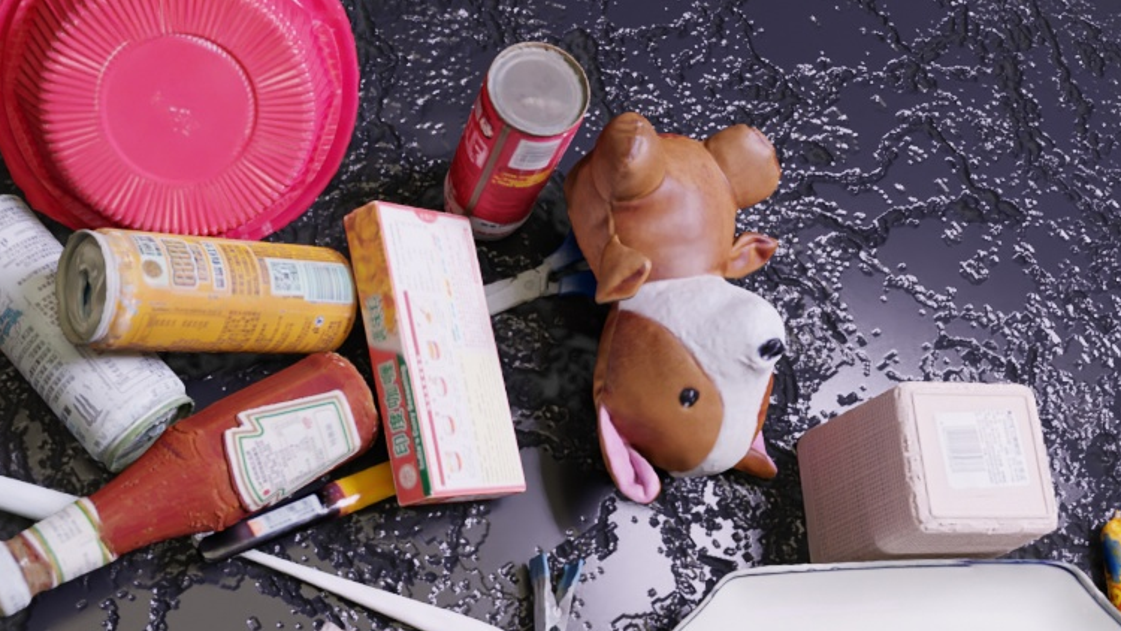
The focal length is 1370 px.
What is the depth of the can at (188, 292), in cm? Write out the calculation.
Endpoints: (55, 288), (355, 299)
Real size ≈ 15.1 cm
Size in the image = sqrt((355 - 55)^2 + (299 - 288)^2) = 300 px
Depth = focal length * real size / size in the image = 1370 * 15.1 / 300 = 69.0 cm
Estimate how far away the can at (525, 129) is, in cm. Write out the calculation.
Endpoints: (558, 47), (477, 238)
Real size ≈ 11.2 cm
Size in the image = sqrt((558 - 477)^2 + (238 - 47)^2) = 207 px
Depth = focal length * real size / size in the image = 1370 * 11.2 / 207 = 74.1 cm
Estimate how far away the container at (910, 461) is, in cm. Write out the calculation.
Endpoints: (799, 472), (1051, 472)
Real size ≈ 13.3 cm
Size in the image = 1051 - 799 = 252 px
Depth = focal length * real size / size in the image = 1370 * 13.3 / 252 = 72.3 cm
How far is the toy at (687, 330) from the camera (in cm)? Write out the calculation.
Endpoints: (633, 111), (645, 503)
Real size ≈ 20.8 cm
Size in the image = sqrt((645 - 633)^2 + (503 - 111)^2) = 392 px
Depth = focal length * real size / size in the image = 1370 * 20.8 / 392 = 72.7 cm
